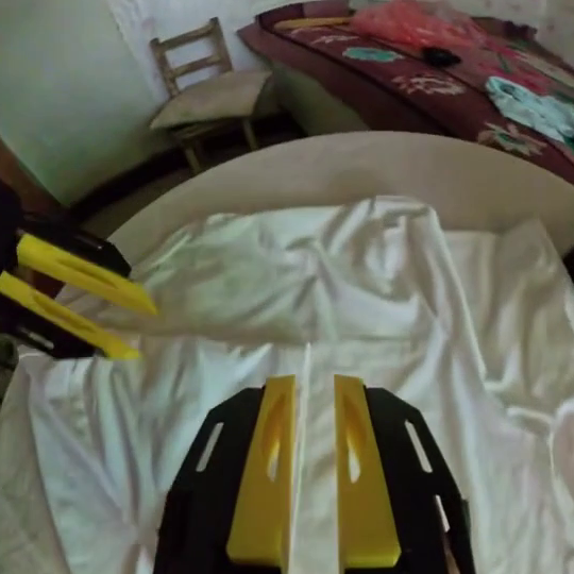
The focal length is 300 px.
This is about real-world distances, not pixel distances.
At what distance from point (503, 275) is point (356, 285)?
0.142 m

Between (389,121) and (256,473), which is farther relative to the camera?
(389,121)

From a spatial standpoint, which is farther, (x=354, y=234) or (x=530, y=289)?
(x=354, y=234)

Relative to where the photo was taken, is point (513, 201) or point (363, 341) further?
point (513, 201)

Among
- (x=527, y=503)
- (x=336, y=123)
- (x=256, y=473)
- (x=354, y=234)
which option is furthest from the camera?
(x=336, y=123)

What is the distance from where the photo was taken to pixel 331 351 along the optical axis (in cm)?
22.3

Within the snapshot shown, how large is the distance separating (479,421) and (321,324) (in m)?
0.145

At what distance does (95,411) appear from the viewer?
0.223 m

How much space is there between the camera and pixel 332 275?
26.1 cm

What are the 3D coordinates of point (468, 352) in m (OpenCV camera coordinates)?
(0.142, 0.044, 0.204)

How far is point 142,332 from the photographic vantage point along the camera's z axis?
0.261 m

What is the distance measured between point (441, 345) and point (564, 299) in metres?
0.117

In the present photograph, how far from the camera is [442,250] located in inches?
9.27

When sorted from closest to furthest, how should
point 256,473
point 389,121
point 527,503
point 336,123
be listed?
point 256,473 < point 527,503 < point 389,121 < point 336,123

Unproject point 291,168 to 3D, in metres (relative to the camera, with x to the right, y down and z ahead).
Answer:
(0.004, -0.143, 0.358)

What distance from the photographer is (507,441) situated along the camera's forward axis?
16.1 centimetres

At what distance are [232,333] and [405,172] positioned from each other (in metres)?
0.265

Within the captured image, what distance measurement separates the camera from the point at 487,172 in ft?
1.067

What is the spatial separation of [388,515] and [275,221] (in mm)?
277

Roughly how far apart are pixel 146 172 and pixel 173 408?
195.7 cm

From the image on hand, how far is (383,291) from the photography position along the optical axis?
245 millimetres

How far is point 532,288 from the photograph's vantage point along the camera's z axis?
0.208m

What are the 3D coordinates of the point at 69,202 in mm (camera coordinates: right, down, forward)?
(-1410, -655, 1721)
